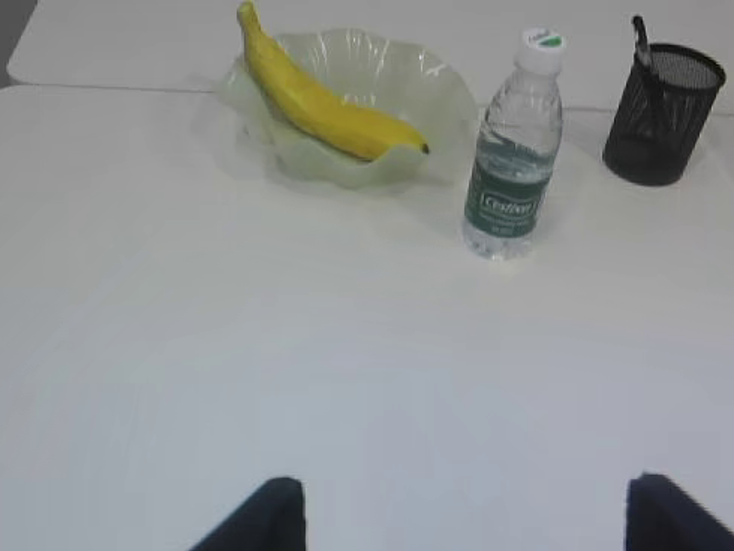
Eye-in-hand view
the bottle longest dimension: 17 centimeters.
distance camera to the banana: 63 centimeters.
the bottle est. width: 6 centimeters.
